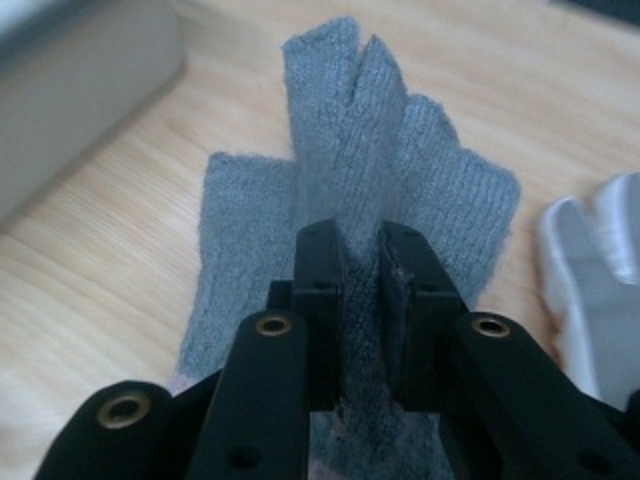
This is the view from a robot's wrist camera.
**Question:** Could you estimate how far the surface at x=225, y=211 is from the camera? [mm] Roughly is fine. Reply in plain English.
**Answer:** 166 mm, roughly.

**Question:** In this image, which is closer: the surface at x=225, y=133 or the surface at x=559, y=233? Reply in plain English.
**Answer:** The surface at x=559, y=233 is closer.

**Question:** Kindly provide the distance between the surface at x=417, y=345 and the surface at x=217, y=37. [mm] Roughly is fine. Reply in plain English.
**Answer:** Looks like 296 mm.

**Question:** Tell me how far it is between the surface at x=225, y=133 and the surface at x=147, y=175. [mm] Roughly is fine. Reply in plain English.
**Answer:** My estimate is 52 mm.

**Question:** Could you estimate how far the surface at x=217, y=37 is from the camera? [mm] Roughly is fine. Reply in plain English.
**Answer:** It's roughly 305 mm from the lens.

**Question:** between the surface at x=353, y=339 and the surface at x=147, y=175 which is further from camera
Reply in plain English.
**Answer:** That would be the surface at x=147, y=175.

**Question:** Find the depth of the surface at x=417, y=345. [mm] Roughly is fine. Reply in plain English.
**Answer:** The depth is 75 mm.

